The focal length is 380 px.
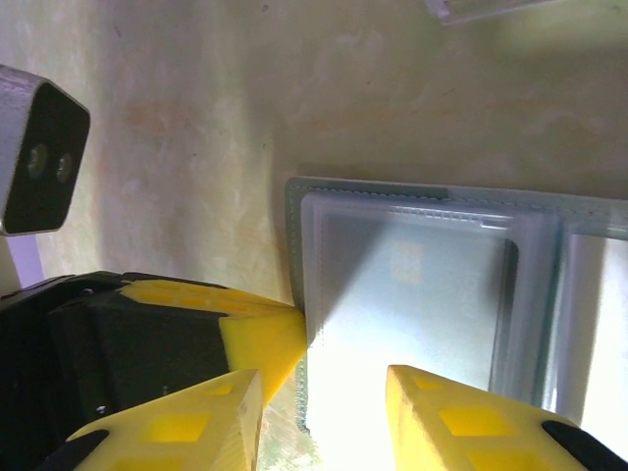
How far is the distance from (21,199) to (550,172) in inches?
5.39

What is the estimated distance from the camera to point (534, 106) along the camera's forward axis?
3.31 inches

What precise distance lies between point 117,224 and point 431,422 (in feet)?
0.851

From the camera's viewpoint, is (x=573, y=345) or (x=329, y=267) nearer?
(x=573, y=345)

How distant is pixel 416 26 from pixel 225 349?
0.103 metres

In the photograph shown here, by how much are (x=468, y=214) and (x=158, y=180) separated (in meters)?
0.177

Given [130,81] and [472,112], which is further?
[130,81]

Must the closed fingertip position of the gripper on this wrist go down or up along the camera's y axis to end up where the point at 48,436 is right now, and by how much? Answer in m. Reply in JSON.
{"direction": "down", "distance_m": 0.018}

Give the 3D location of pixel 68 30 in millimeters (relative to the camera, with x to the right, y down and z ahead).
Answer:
(-170, -140, 259)

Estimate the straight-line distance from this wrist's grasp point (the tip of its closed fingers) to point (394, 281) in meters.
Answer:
0.032

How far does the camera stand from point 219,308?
0.122 meters

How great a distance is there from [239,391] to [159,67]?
0.171 metres

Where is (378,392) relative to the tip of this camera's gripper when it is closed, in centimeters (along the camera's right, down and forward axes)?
(1.7, 1.1, 2.1)

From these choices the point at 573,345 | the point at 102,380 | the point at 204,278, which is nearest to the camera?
the point at 573,345

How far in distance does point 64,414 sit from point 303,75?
0.125m

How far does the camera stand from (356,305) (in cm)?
11.3

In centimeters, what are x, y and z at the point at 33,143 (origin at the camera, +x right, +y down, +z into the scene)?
(-7.9, -2.6, 10.5)

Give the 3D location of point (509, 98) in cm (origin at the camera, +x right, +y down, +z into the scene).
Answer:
(4.4, -3.2, 8.7)

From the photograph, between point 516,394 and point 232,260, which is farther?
point 232,260

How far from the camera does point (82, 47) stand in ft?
0.815

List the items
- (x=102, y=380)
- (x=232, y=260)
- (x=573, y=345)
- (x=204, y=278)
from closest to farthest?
(x=573, y=345)
(x=102, y=380)
(x=232, y=260)
(x=204, y=278)

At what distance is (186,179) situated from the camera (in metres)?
0.190

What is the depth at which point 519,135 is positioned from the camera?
3.43 inches

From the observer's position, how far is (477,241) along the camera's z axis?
86 millimetres

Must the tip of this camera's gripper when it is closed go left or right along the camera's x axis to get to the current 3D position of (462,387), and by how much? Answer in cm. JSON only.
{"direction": "right", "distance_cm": 2.8}

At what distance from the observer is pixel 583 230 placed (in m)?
0.076

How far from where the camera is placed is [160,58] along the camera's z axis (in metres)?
0.186
